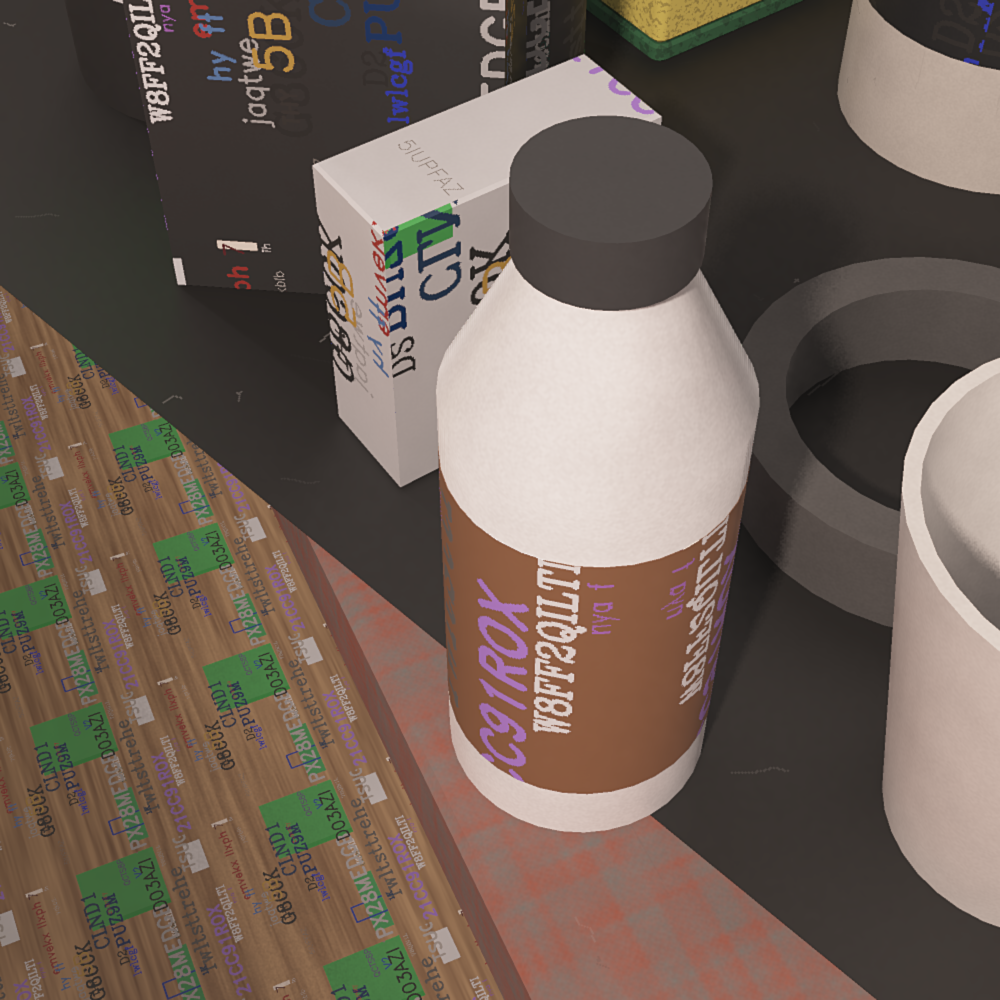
Question: Pick the nearer of the point at (x=607, y=868) and the point at (x=687, y=23).
Answer: Closer: the point at (x=607, y=868)

Question: Camera-to-bottle @ (x=592, y=482) range (millimeters)?
Answer: I'd estimate 259 millimeters.

Question: Between the point at (x=946, y=437) and the point at (x=435, y=658), which is further from where the shot was taken?
Answer: It's the point at (x=435, y=658).

Question: How far off is the point at (x=384, y=734) from whoever took this picture (millimeters)?
Answer: The depth is 378 millimeters.

Question: Please tell me the depth of the point at (x=548, y=586) as seen from the camera. (Unit: millimeters)
Answer: 278 millimeters or so.

Question: Quick check: how far is the bottle @ (x=592, y=482) from the point at (x=548, y=586) (millimeters)?
Answer: Around 26 millimeters, point to point.

Question: Camera-to-point at (x=466, y=627) range (millimeters)?
Answer: It's roughly 304 millimeters from the lens.

